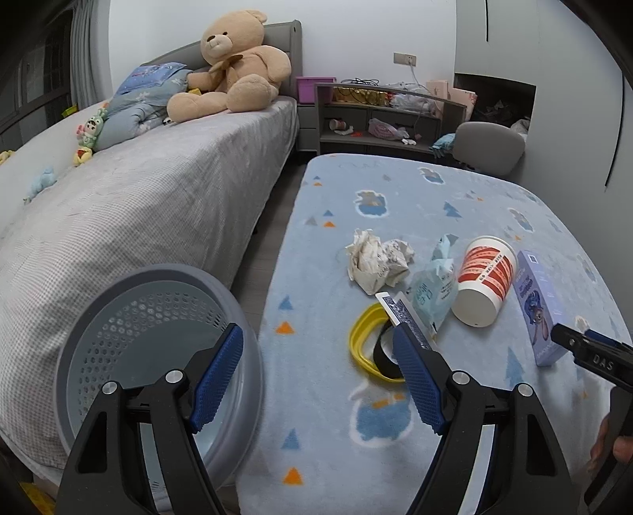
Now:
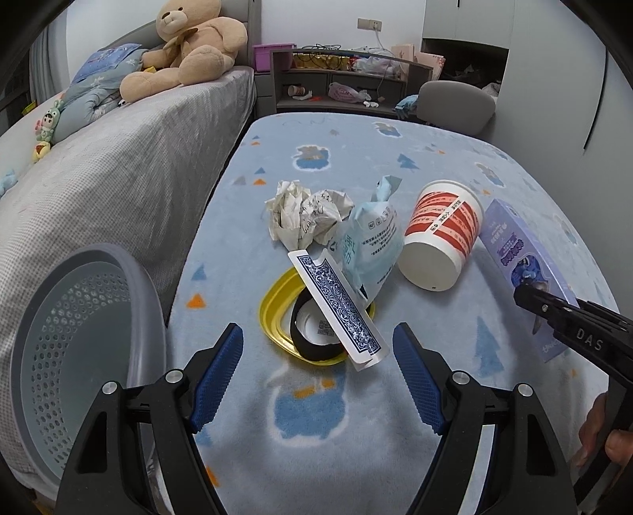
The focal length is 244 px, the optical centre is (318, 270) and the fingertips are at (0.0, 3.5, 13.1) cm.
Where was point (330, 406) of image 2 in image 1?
[399, 414]
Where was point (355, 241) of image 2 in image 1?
[434, 290]
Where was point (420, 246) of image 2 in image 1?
[471, 292]
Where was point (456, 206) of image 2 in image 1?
[498, 260]
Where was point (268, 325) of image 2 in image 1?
[354, 350]
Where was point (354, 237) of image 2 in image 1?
[432, 286]
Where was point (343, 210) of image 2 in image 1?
[406, 257]
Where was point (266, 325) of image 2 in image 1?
[353, 351]
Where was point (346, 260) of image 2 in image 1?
[420, 302]
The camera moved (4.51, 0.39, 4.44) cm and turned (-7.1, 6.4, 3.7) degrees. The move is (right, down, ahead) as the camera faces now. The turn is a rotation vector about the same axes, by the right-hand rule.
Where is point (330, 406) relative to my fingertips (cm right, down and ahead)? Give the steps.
In image 1: (399, 414)
Lens distortion: too large to triangulate
Depth by eye ≈ 13.8 cm
Right of the camera ≈ 0.8 cm
Down from the camera ≈ 8.6 cm
From the fingertips = (right, down, depth) - fingertips = (0.8, 8.6, 13.8) - (0.0, 3.5, 13.1) = (0.8, 5.1, 0.7) cm
Between the fingers? no
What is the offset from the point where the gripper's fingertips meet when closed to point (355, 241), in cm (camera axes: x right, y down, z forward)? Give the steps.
In image 1: (434, 290)
Lens distortion: too large to triangulate
Depth by eye ≈ 13.3 cm
Right of the camera = (x - centre x) * depth / focal length = (355 - 318) * 13.3 / 244 = 2.0 cm
Down from the camera = (y - centre y) * depth / focal length = (241 - 270) * 13.3 / 244 = -1.6 cm
From the fingertips = (right, down, depth) - fingertips = (2.0, -1.6, 13.3) - (0.0, 3.5, 13.1) = (2.0, -5.1, 0.2) cm
Between the fingers? no
